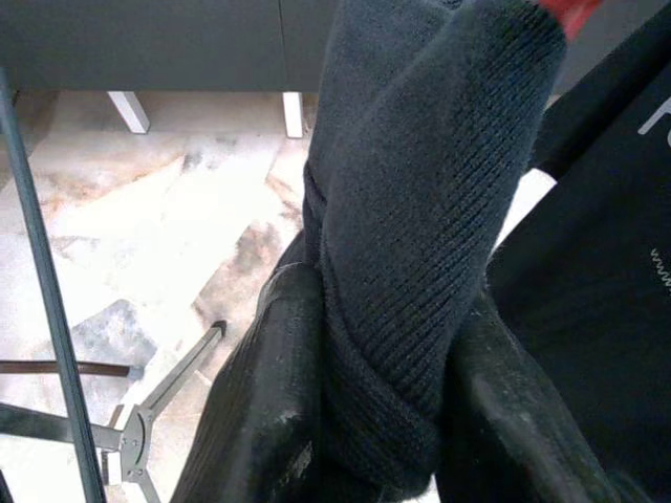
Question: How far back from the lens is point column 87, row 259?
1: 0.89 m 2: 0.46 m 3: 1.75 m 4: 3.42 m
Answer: 1

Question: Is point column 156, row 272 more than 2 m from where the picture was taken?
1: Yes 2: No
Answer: 2

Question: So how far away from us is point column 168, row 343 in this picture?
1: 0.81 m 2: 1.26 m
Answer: 1

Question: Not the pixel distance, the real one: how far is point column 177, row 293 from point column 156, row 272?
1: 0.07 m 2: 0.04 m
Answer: 1

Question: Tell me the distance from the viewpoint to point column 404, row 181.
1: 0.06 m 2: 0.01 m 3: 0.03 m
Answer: 1

